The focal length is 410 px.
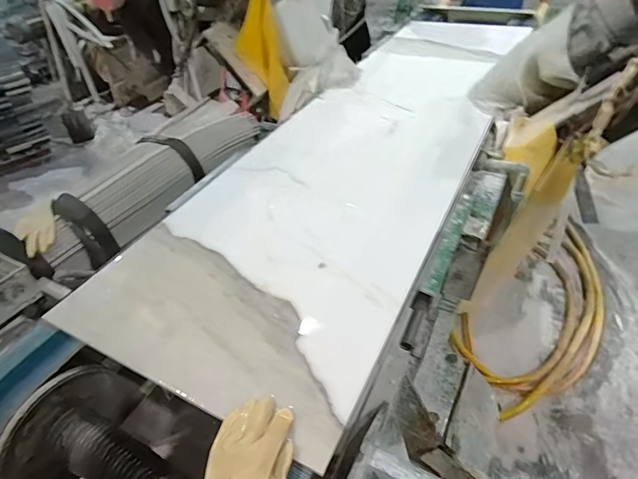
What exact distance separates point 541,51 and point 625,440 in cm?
122.6

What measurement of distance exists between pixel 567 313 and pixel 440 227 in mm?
1127

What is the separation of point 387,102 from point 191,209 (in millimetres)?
873

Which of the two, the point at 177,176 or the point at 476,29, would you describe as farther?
the point at 476,29

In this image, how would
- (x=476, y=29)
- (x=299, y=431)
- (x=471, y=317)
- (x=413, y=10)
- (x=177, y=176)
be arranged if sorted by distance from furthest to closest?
(x=413, y=10), (x=476, y=29), (x=471, y=317), (x=177, y=176), (x=299, y=431)

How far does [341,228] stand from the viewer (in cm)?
94.7

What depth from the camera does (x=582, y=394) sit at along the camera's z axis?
1.461 m

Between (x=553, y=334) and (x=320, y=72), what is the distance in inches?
53.12

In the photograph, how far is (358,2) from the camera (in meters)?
2.384

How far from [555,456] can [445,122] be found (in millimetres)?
1108

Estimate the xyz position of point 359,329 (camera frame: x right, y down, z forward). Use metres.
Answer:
(0.069, 0.164, 0.729)

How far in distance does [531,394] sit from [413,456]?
2.321 feet

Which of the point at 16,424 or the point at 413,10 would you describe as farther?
the point at 413,10

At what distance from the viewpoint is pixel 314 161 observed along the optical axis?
119.8 cm

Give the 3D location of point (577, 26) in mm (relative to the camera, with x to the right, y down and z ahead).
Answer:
(697, -575, 1259)

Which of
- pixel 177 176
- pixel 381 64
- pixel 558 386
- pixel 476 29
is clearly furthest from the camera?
pixel 476 29

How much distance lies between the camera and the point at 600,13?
1.298m

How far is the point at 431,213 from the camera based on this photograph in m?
1.033

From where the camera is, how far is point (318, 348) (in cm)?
69.7

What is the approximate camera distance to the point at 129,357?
0.646m

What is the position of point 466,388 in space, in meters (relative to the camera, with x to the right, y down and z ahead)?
(0.370, 0.385, 1.056)

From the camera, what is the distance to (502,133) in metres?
1.391

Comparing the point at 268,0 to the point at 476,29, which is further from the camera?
the point at 476,29
